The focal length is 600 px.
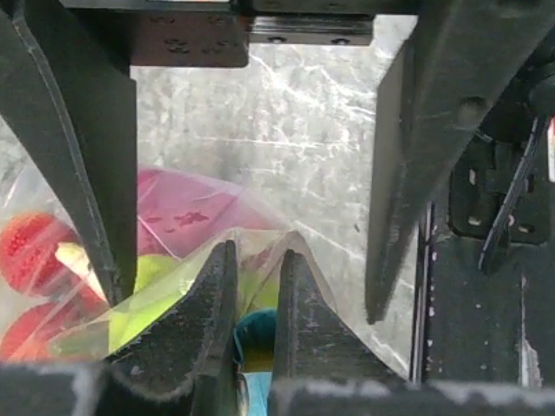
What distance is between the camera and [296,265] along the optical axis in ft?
0.42

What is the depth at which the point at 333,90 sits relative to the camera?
1.484 feet

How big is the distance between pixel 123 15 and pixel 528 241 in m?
0.34

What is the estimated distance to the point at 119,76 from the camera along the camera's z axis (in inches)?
6.54

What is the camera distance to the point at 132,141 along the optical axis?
7.05 inches

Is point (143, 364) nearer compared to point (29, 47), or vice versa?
point (143, 364)

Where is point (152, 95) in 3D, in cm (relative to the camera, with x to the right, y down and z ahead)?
(-9.4, -8.4, 44.8)

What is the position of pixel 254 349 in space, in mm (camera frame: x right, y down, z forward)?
(-4, 25, 106)

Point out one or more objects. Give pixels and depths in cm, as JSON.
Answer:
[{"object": "blue zip strip", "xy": [259, 327], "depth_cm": 10.9}]

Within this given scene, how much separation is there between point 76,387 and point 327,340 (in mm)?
58

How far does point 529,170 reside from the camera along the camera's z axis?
406 mm

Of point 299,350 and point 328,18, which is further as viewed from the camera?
point 328,18

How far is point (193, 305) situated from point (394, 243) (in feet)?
0.23

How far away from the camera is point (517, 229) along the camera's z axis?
40.2cm

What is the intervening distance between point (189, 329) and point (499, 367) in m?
0.34

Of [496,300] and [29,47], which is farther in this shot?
[496,300]

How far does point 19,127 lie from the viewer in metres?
0.14

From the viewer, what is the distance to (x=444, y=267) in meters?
0.40
